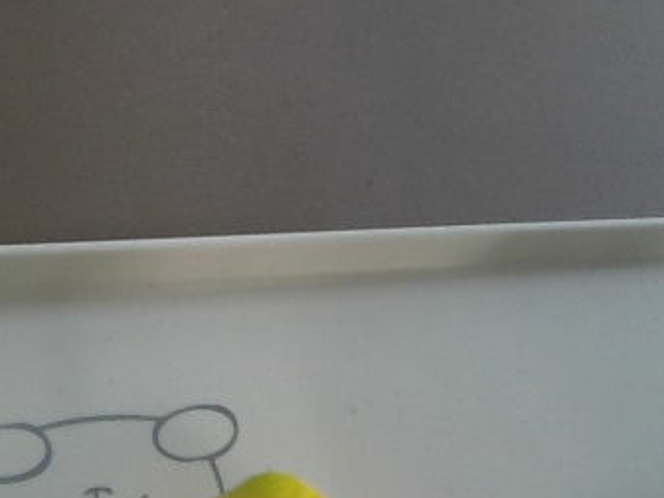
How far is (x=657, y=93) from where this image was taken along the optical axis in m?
0.288

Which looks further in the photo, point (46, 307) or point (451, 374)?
point (451, 374)

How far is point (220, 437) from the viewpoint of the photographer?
206 mm

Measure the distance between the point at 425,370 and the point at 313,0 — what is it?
105 mm

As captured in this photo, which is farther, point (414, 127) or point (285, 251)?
point (414, 127)

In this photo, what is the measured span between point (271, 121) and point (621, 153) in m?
0.105

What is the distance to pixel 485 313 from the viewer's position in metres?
0.241

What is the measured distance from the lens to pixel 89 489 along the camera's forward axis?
7.56 inches

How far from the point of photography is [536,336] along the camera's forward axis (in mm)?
244

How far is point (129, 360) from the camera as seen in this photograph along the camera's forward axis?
0.204 meters

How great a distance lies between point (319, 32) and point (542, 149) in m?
0.071

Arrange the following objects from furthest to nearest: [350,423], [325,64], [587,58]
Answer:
[587,58], [325,64], [350,423]

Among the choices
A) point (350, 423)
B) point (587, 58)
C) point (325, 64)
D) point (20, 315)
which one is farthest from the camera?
point (587, 58)

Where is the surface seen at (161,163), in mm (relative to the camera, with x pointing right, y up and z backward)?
(-42, 21, -223)

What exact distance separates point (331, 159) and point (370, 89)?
0.083 feet

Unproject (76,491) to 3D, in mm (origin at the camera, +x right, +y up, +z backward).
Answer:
(-54, -52, -191)

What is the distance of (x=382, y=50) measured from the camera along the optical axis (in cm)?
25.8

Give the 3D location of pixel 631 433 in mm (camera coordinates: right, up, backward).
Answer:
(75, -47, -245)

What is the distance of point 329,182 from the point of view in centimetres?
23.9

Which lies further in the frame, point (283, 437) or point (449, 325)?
point (449, 325)

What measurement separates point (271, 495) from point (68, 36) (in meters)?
0.132

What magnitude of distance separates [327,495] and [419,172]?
89 millimetres

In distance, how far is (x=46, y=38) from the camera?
223 mm
